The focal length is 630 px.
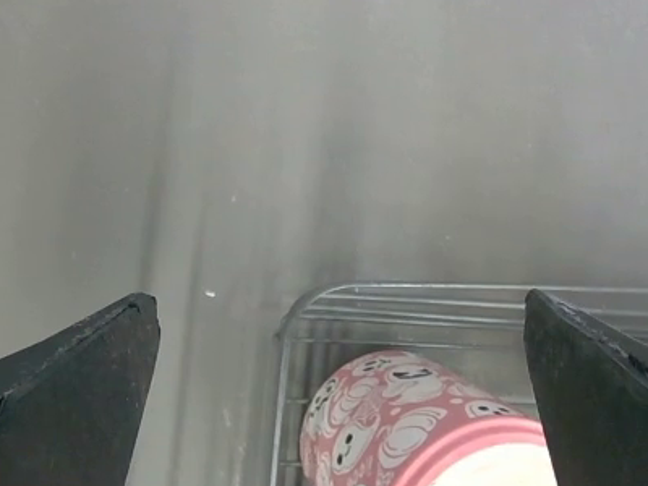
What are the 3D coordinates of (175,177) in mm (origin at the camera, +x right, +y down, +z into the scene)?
(-75, -33, 320)

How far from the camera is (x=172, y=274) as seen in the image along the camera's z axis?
0.319m

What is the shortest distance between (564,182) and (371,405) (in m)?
0.197

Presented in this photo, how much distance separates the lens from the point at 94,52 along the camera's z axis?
12.30 inches

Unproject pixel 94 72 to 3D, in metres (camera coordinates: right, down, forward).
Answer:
(-0.114, -0.085, 0.312)

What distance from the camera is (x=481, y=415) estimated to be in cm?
21.2

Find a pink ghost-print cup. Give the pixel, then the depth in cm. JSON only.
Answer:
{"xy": [439, 485], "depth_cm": 19.9}

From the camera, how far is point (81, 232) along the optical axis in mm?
309

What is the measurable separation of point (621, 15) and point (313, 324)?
267 mm

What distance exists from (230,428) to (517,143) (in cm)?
22.3

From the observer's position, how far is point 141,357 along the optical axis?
140 millimetres

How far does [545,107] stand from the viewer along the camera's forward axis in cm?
36.8

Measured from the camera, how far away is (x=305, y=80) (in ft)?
1.101

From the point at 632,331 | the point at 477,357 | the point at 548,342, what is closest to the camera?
the point at 548,342

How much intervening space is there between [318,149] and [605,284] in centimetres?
19.0

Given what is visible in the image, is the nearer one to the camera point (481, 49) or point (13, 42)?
point (13, 42)

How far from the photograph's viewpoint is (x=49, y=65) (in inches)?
12.11

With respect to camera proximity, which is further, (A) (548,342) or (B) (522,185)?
(B) (522,185)
